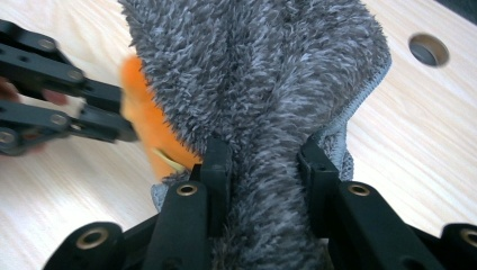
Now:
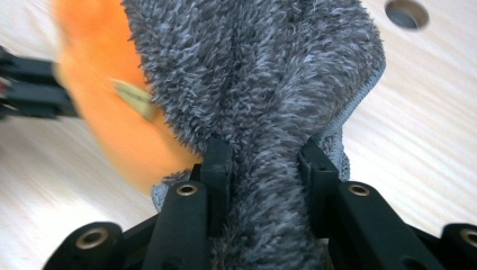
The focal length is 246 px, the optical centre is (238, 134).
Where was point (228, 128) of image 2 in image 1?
moved
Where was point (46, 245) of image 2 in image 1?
hidden
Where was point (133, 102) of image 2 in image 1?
hidden
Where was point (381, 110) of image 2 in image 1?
[401, 143]
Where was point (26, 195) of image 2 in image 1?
[66, 200]
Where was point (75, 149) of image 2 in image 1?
[113, 158]
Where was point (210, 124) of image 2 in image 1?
moved
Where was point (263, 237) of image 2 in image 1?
moved
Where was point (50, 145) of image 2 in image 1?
[89, 153]
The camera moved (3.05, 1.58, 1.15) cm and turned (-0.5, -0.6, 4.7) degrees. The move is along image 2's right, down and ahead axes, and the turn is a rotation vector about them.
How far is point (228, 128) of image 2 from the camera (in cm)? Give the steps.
Same point in image 1: it moved, so can't triangulate
Estimated depth ≈ 9.2 cm
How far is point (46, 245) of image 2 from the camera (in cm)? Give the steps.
Same point in image 1: hidden, so can't triangulate
Estimated depth ≈ 17.3 cm
